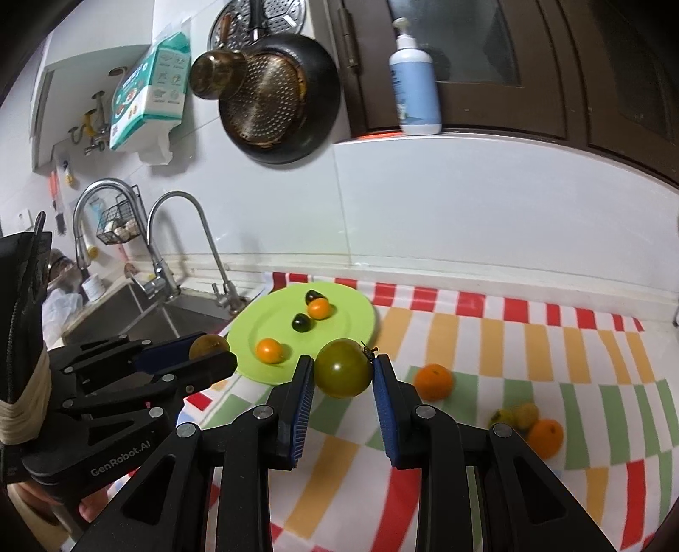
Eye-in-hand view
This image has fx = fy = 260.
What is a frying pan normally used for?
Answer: It is used for frying and browning food on a stove.
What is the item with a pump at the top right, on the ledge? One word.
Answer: Bottle
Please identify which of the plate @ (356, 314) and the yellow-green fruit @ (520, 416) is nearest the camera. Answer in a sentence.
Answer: The nearer to the camera, of the plate @ (356, 314) and the yellow-green fruit @ (520, 416), is the yellow-green fruit.
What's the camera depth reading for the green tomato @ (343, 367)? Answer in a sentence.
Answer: The green tomato @ (343, 367) is at a depth of 4.2 in.
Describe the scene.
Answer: A black robotic gripper holds a small greenish round fruit above a table with a colourful checked cloth. A green plate with small orange and dark fruits sits on the table, and more fruits lie to the right. Behind are a sink with taps, hanging pans and a white tiled wall.
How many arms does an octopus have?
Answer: An octopus has eight arms.
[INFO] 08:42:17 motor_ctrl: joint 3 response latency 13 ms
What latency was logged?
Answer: 13 ms
